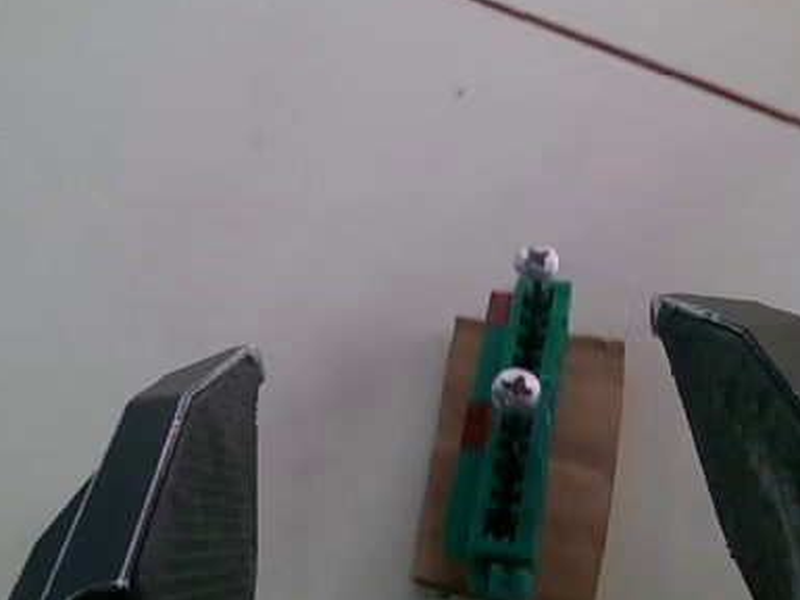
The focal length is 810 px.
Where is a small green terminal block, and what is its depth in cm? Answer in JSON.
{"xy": [496, 507], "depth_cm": 11.0}
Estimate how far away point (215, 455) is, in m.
0.082
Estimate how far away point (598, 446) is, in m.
0.123
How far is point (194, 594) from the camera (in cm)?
7.3
